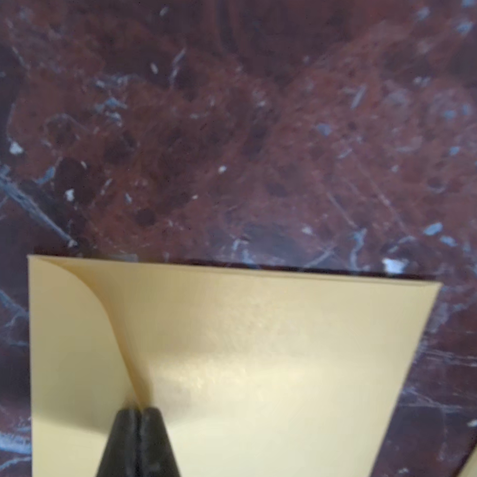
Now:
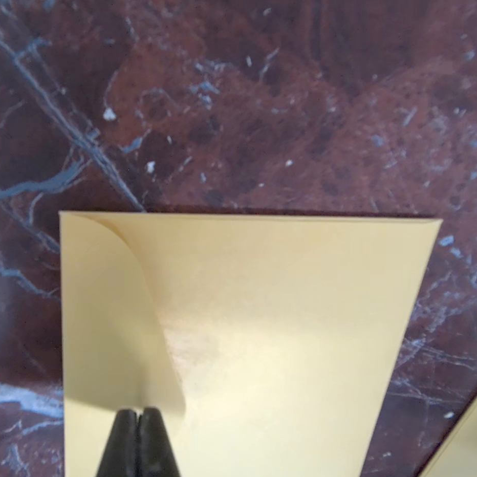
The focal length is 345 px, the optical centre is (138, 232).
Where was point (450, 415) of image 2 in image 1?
[475, 423]
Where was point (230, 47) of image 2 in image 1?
[130, 57]
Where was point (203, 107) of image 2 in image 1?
[114, 124]
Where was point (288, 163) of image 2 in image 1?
[222, 169]
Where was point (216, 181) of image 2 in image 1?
[144, 200]
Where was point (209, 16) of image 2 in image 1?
[101, 29]
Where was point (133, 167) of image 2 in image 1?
[52, 198]
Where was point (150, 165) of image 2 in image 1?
[69, 193]
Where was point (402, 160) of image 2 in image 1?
[359, 147]
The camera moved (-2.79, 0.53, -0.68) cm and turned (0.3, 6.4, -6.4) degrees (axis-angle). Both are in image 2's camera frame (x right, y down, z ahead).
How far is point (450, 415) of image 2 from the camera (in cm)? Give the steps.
Same point in image 1: (475, 423)
Lens distortion: small, but non-square pixels can throw off triangulation
Depth ≈ 12.8 cm
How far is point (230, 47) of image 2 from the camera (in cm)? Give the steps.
Same point in image 1: (130, 57)
Lens distortion: small, but non-square pixels can throw off triangulation
Depth ≈ 8.2 cm
